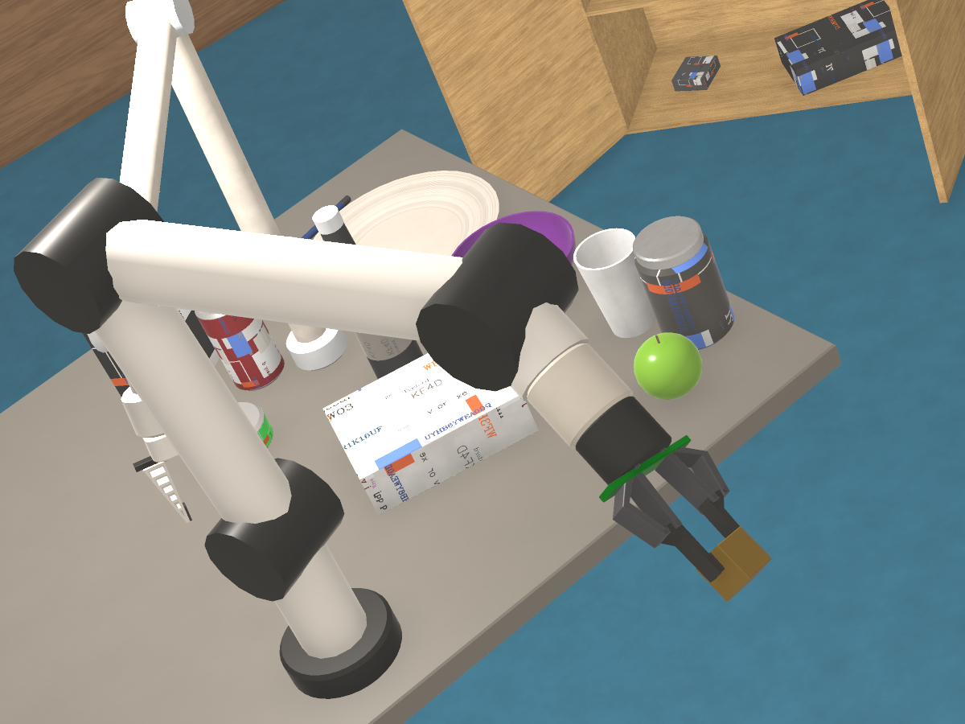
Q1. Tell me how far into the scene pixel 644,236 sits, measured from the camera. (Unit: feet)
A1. 6.9

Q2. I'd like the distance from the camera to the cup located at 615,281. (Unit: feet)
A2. 7.0

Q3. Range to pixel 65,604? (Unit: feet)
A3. 7.2

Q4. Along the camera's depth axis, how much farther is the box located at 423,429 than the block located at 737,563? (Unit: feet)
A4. 2.1

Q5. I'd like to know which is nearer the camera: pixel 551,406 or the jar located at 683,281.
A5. pixel 551,406

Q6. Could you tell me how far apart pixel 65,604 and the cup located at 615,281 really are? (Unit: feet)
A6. 2.3

